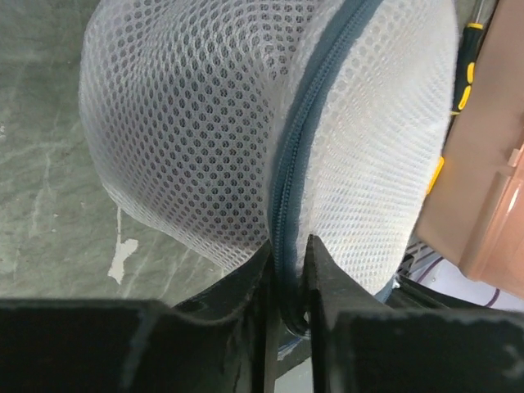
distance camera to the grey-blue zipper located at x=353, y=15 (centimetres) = 10.0
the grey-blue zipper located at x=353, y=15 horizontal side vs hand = right
